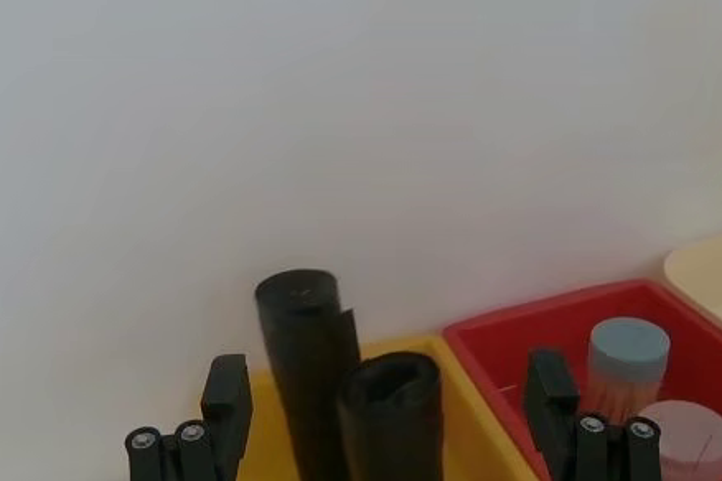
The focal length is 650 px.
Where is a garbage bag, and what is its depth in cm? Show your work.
Pixel: (396, 435)
Edges: (342, 432), (442, 430)
Size in pixels = √((442 − 342)² + (432 − 430)²) = 100 px
True size ≈ 4.5 cm
Depth = focal length × true size / size in pixels = 650 × 4.5 / 100 = 29.2 cm
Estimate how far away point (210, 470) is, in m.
0.14
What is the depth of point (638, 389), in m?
0.42
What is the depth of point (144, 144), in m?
0.36
